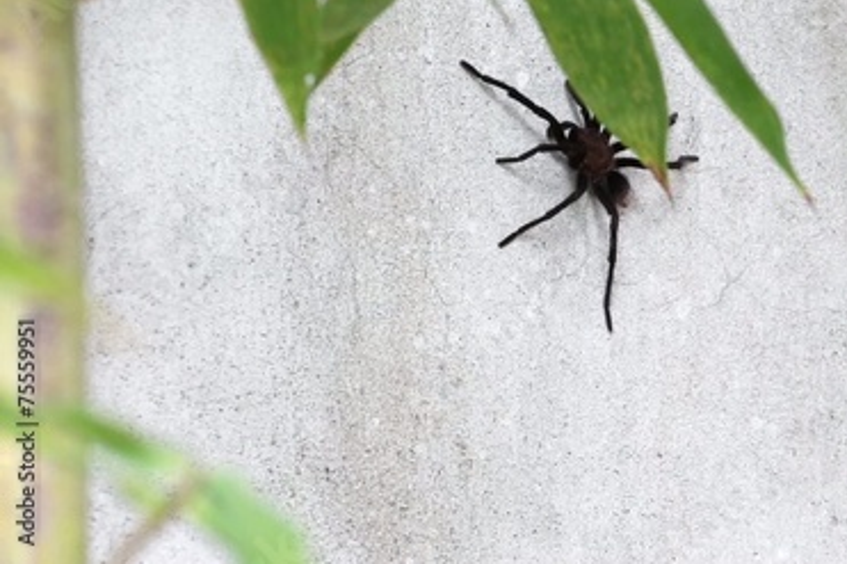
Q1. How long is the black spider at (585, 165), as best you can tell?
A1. 0.125 meters.

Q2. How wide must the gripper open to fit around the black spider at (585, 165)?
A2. 0.089 meters.

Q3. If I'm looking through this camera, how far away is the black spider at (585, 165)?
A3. 0.931 meters.

